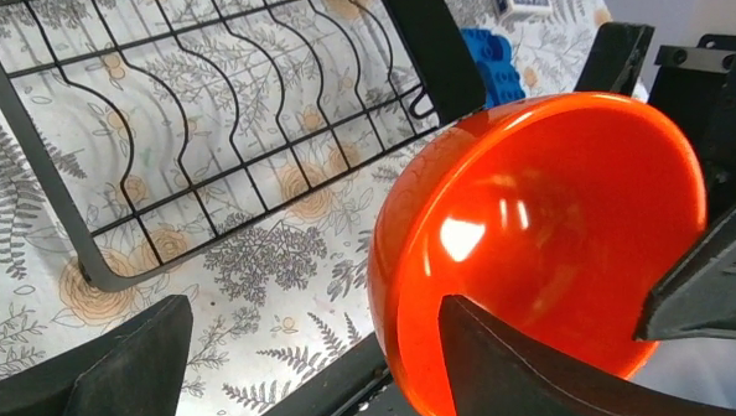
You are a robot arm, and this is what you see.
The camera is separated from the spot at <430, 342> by 176 mm.
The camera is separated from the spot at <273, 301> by 333 mm.
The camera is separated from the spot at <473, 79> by 390 mm.
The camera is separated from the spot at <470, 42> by 467 mm.
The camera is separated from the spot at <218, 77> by 349 mm.
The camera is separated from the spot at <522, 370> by 90 mm.
